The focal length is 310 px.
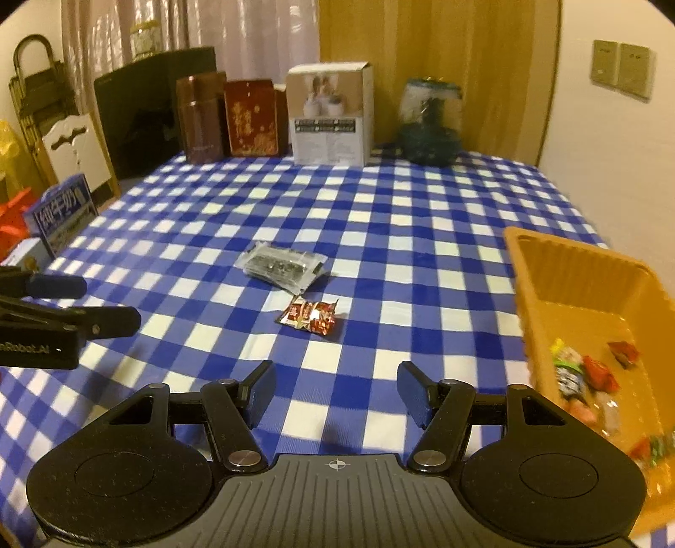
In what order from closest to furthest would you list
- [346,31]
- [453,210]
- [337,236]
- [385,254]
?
[385,254] < [337,236] < [453,210] < [346,31]

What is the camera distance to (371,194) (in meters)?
0.45

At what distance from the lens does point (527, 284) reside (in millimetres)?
204

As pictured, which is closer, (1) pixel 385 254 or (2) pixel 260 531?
(2) pixel 260 531

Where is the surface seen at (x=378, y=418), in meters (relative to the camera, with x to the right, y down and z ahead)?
(0.029, 0.087, 0.203)

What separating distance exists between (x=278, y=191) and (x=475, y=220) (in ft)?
0.96

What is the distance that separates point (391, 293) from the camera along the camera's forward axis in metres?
0.30

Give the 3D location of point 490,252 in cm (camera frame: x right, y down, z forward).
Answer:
(18.3, -4.6, 34.2)

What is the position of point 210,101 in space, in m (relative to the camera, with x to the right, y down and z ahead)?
(-0.247, -0.375, 0.506)

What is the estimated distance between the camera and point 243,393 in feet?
0.30

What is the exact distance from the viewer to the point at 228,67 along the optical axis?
1201 millimetres

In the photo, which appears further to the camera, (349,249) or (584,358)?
(349,249)

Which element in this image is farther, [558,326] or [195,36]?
[195,36]

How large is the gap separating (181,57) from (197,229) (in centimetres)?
66.3

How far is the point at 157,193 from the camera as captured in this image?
0.49m

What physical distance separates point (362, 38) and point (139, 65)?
0.62m

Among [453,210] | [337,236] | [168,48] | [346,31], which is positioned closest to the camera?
[337,236]

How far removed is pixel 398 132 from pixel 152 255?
18.50 inches

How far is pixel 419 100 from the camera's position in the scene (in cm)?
45.8

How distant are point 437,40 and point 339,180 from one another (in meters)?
0.37

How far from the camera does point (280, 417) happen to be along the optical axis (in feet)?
0.67

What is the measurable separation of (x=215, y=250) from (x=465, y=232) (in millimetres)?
311

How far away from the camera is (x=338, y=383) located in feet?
0.74
